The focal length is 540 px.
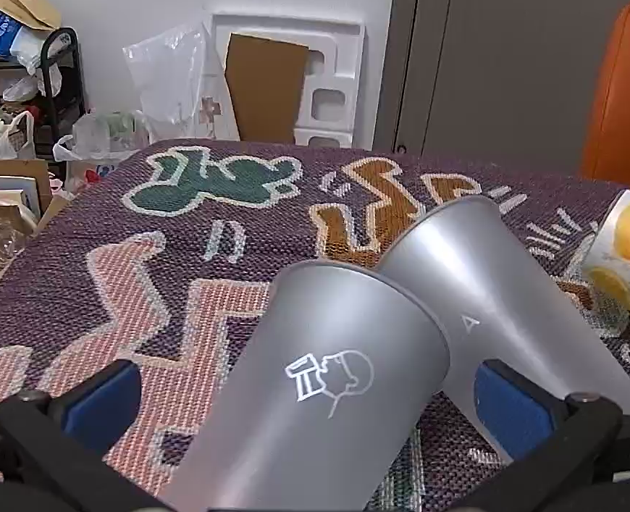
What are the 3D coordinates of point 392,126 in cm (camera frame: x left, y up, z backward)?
(-24.0, 39.8, -161.9)

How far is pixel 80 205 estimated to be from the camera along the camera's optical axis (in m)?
0.353

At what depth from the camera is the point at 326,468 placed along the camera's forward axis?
16.6cm

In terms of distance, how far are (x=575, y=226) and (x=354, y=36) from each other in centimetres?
121.0

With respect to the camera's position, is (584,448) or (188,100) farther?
(188,100)

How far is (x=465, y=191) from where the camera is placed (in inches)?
15.57

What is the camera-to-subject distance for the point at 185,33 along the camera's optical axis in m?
1.344

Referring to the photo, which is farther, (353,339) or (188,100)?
(188,100)

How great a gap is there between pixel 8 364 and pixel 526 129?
1634mm

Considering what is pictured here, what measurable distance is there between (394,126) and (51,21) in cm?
109.8

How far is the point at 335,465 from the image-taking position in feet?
0.549

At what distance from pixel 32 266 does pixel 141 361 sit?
0.365ft

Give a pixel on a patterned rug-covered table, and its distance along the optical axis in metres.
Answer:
(186,290), 0.296 metres

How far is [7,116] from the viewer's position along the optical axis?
131.4 cm

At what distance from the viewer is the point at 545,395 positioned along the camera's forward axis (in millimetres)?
107

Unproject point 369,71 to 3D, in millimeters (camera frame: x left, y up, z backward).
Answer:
(-162, 543, -1522)

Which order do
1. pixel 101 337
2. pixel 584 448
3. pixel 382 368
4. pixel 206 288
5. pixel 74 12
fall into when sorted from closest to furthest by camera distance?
pixel 584 448 → pixel 382 368 → pixel 101 337 → pixel 206 288 → pixel 74 12

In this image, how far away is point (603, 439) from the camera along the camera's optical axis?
3.13 inches
